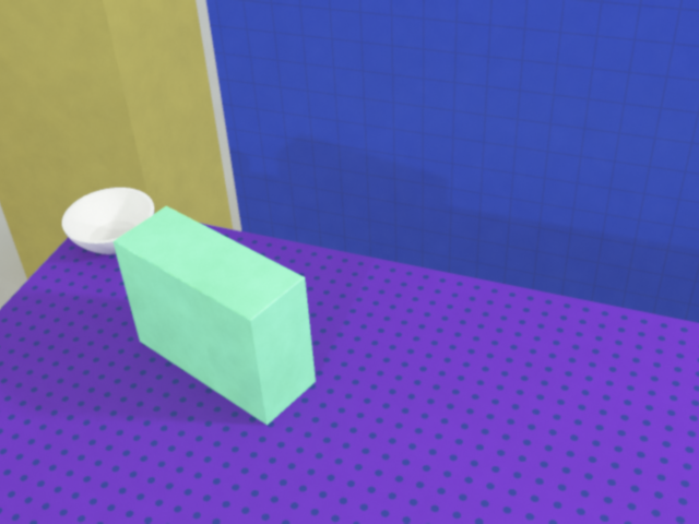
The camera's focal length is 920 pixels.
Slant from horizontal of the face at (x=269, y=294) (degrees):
0°
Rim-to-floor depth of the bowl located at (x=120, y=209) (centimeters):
3.0 cm
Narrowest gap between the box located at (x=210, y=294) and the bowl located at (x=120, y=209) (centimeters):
10.0 cm
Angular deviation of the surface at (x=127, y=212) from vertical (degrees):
41°
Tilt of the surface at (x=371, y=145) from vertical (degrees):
0°
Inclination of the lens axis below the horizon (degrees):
40°
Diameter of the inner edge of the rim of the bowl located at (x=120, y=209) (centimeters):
9.3 cm
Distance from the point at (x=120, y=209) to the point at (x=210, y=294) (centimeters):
33.2 cm
